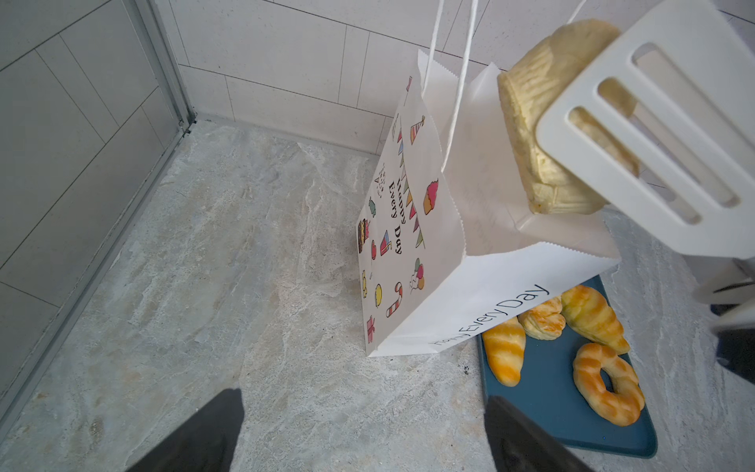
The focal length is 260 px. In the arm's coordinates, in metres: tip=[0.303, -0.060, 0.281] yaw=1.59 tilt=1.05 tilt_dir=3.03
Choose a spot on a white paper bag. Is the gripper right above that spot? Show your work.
White paper bag: at (462, 259)
Going straight down, the gripper lands at: (315, 423)
Offset right in the image ≈ 0.064 m
Offset up in the image ≈ 0.071 m
Image right, in the arm's axes = (cos(yaw), sin(yaw)) = (cos(1.59), sin(1.59)) = (-0.019, 1.000)
Image up, in the arm's axes = (-sin(yaw), cos(yaw)) = (-1.000, -0.019)
Move = offset right × image right + offset up × image up = 0.064 × (-0.019, 1.000) + 0.071 × (-1.000, -0.019) = (-0.072, 0.063) m
New position = tip + move = (0.303, -0.060) + (-0.072, 0.063) = (0.231, 0.003) m
Distance to move = √((-0.072)² + 0.063²) = 0.096 m
Lined up (within 0.02 m)? 0.096 ≥ 0.02, so no
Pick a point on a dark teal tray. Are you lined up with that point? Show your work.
Dark teal tray: at (546, 395)
Going straight down, the gripper lands at: (315, 423)
Offset right in the image ≈ 0.342 m
Offset up in the image ≈ 0.028 m
Image right, in the arm's axes = (cos(yaw), sin(yaw)) = (cos(1.59), sin(1.59)) = (-0.019, 1.000)
Image up, in the arm's axes = (-sin(yaw), cos(yaw)) = (-1.000, -0.019)
Move = offset right × image right + offset up × image up = 0.342 × (-0.019, 1.000) + 0.028 × (-1.000, -0.019) = (-0.034, 0.341) m
New position = tip + move = (0.303, -0.060) + (-0.034, 0.341) = (0.269, 0.281) m
Distance to move = √((-0.034)² + 0.341²) = 0.343 m
Lined up (within 0.02 m)? 0.343 ≥ 0.02, so no
